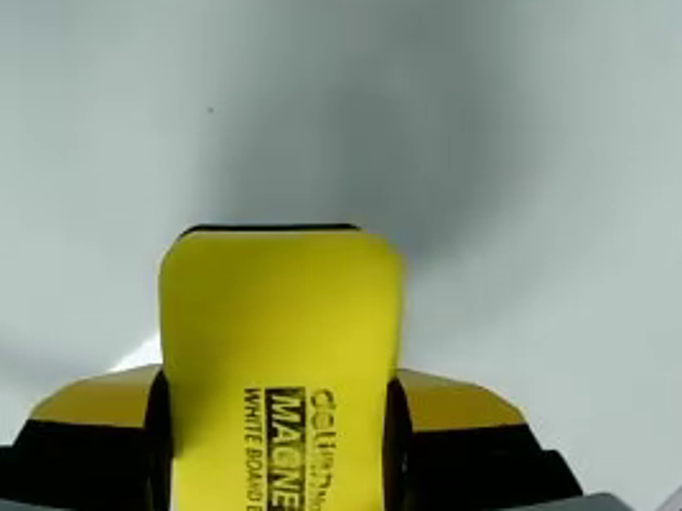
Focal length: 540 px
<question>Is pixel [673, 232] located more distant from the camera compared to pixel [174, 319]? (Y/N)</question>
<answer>Y</answer>
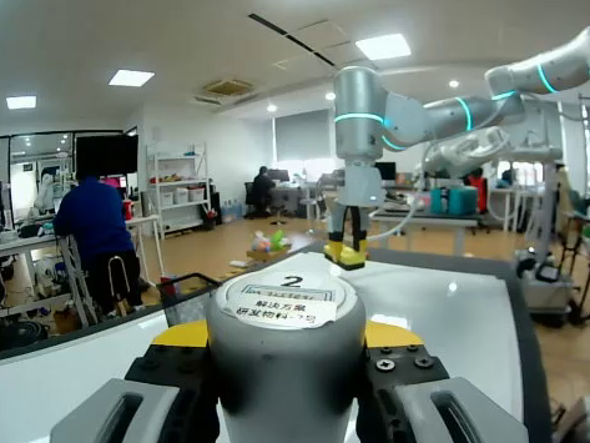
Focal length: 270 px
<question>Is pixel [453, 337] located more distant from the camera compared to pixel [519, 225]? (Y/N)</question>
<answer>N</answer>
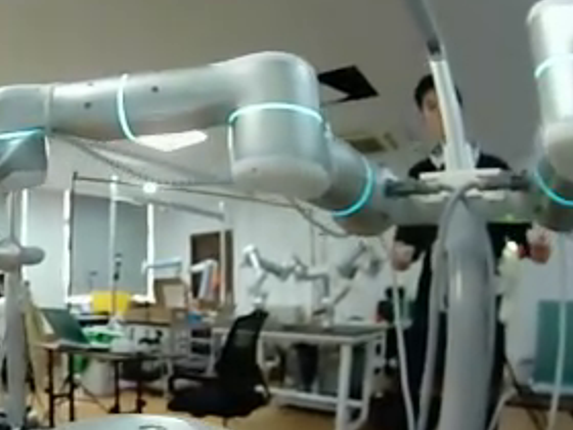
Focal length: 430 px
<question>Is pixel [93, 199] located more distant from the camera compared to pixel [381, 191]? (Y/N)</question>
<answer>Y</answer>
